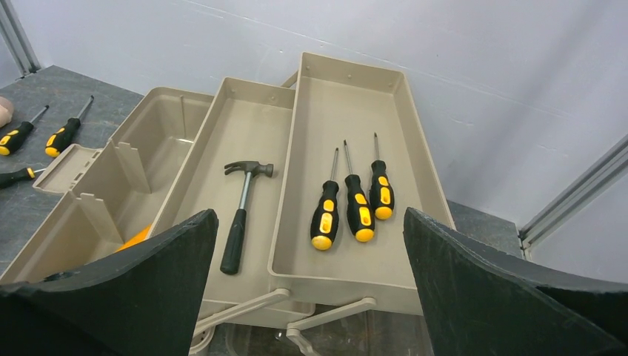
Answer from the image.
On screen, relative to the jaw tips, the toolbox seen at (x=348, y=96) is higher.
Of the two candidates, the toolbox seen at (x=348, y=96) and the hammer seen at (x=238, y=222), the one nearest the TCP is the hammer.
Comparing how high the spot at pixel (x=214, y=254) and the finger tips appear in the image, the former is lower.
